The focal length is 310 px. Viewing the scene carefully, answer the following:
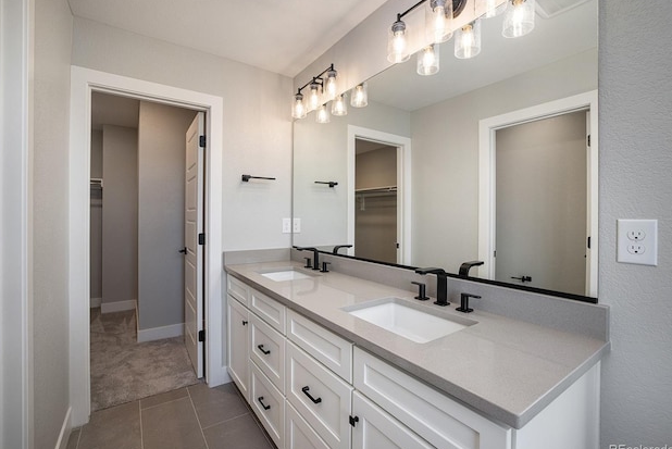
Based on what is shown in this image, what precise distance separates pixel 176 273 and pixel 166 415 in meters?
1.62

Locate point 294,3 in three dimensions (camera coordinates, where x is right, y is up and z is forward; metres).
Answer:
(-0.23, 1.22, 1.69)

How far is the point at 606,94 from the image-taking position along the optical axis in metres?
0.94

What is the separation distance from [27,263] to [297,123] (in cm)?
193

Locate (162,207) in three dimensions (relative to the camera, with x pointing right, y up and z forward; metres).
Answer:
(-1.80, 0.18, 3.16)

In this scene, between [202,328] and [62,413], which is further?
[202,328]

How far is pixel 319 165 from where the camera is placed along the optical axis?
2378mm

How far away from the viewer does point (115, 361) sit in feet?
8.44

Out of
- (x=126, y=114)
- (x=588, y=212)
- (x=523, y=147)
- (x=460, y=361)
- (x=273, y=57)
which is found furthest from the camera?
(x=126, y=114)

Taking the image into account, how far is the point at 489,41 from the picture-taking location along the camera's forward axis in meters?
1.28

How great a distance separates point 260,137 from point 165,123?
1.37 m

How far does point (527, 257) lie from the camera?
1.18 m

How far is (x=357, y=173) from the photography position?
6.63 ft

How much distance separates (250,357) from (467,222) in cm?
143

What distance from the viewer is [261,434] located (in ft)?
5.71

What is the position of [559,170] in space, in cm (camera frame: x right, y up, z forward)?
(78, 19, 109)

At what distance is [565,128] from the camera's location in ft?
3.47

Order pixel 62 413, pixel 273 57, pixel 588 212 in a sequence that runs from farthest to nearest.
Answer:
pixel 273 57
pixel 62 413
pixel 588 212

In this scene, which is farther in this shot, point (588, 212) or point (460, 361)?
point (588, 212)

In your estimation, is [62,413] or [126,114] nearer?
[62,413]

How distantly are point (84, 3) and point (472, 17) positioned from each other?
204 cm

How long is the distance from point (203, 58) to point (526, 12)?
2.01 metres

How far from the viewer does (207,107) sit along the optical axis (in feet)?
7.28
